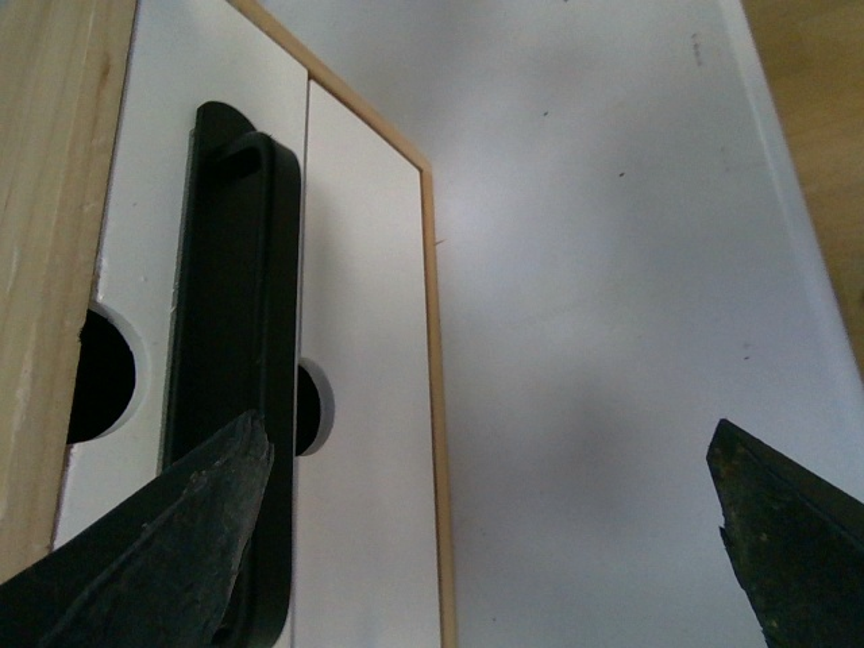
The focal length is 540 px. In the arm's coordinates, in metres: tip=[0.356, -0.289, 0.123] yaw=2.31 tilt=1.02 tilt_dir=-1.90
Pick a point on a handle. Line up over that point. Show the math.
Handle: pixel (235, 338)
Where the gripper would land: (702, 487)
Gap right in the image ≈ -0.099 m
Gap up in the image ≈ 0.041 m
Image right, in the arm's axes = (cos(yaw), sin(yaw)) = (cos(2.31), sin(2.31)) = (-0.674, 0.739)
Image up, in the arm's axes = (-sin(yaw), cos(yaw)) = (-0.739, -0.674)
Move = gap right * image right + gap up * image up = -0.099 * (-0.674, 0.739) + 0.041 * (-0.739, -0.674) = (0.036, -0.101) m
Goal = tip + move = (0.356, -0.289) + (0.036, -0.101) = (0.392, -0.390) m
Length of the move = sqrt(0.036^2 + (-0.101)^2) = 0.107 m
Already lined up (within 0.02 m)? 0.107 >= 0.02, so no
